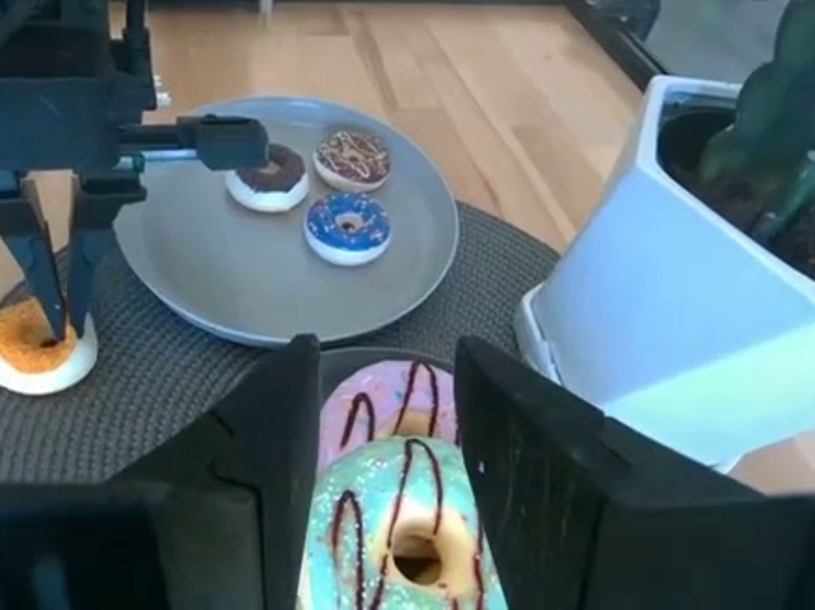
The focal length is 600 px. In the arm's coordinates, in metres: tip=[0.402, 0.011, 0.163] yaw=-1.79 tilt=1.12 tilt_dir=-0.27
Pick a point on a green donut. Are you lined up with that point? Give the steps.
Green donut: at (389, 519)
Spot straight below the gripper: (334, 572)
Offset right in the image ≈ 0.019 m
Offset up in the image ≈ 0.019 m
Image right, in the arm's axes = (cos(yaw), sin(yaw)) = (cos(-1.79), sin(-1.79)) = (-0.217, -0.976)
Image up, in the arm's axes = (-sin(yaw), cos(yaw)) = (0.976, -0.217)
Move = offset right × image right + offset up × image up = 0.019 × (-0.217, -0.976) + 0.019 × (0.976, -0.217) = (0.014, -0.023) m
New position = tip + move = (0.402, 0.011) + (0.014, -0.023) = (0.416, -0.012) m
Distance to move = √(0.014² + (-0.023)²) = 0.027 m
Lined up (within 0.02 m)? 0.027 ≥ 0.02, so no
